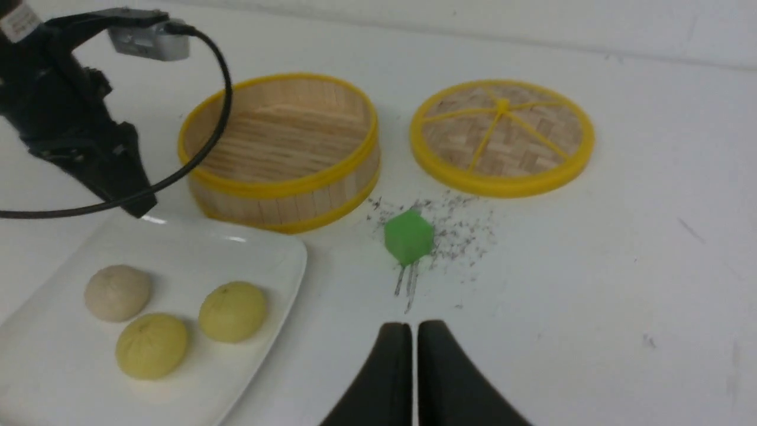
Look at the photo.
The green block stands thirty-six millimetres high.
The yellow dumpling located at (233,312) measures fifty-five millimetres across.
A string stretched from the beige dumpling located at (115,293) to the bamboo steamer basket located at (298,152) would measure two hundred forty-six millimetres.
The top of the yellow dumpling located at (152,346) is forty-two millimetres above the table.
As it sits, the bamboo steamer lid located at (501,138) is thirty-eight millimetres tall.
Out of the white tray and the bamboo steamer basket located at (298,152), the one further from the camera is the bamboo steamer basket.
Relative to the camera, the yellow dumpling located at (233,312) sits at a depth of four hundred forty-six millimetres.
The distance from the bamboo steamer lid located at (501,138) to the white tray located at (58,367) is four hundred ninety-five millimetres.
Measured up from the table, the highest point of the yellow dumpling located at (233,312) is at forty-three millimetres.
